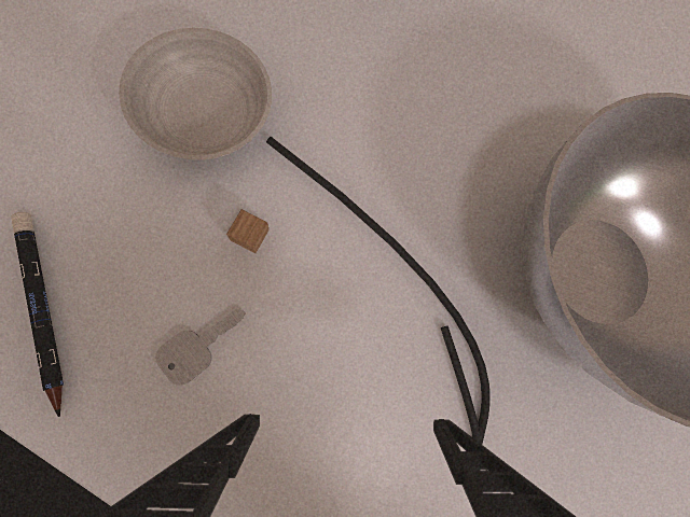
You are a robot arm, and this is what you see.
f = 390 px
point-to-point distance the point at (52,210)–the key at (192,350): 12.7 cm.
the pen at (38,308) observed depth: 22.9 cm.
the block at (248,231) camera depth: 24.5 cm.
